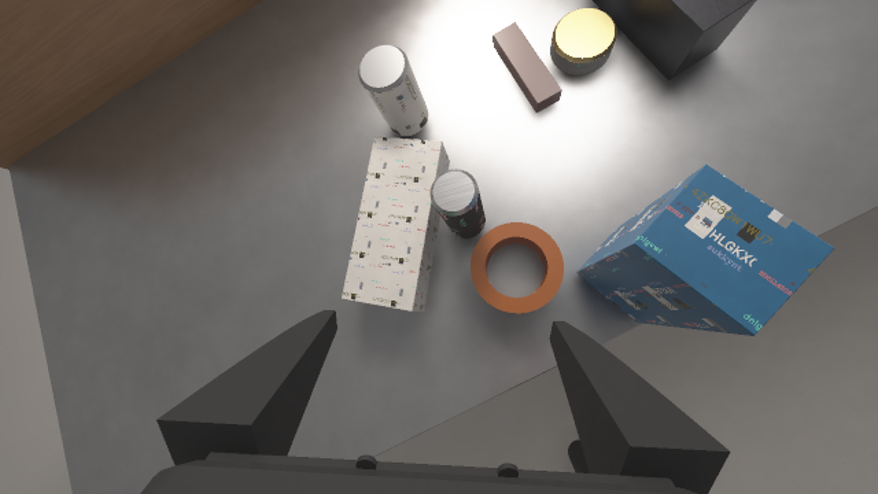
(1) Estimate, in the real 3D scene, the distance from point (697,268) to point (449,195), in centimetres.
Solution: Roughly 22.5 cm
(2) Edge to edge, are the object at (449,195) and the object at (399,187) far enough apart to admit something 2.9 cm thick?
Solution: No
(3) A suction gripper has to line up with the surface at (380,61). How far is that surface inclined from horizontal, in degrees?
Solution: Roughly 0°
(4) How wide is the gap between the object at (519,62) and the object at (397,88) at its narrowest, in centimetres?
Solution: Roughly 13.4 cm
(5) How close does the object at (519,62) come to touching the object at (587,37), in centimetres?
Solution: Roughly 2.1 cm
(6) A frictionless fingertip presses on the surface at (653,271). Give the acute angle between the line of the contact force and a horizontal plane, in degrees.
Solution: Roughly 0°
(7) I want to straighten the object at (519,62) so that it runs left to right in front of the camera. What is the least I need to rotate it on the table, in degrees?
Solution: Roughly 64°
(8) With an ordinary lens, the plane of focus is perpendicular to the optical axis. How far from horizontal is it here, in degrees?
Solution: Roughly 15°
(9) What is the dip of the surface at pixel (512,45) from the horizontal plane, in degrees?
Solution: Roughly 0°
